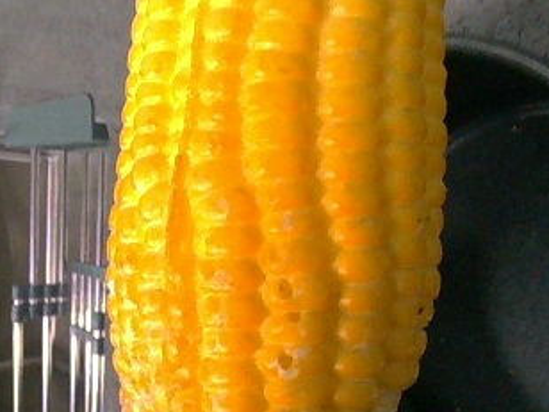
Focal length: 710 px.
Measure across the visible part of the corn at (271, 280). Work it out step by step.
Physical span: about 4.3 cm
Opposite edges: (109, 271), (435, 291)
Span in pixels = sqrt((435 - 109)^2 + (291 - 271)^2) = 327 px
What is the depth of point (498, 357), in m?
0.27
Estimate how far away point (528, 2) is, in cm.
25.5
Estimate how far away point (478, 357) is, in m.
0.28
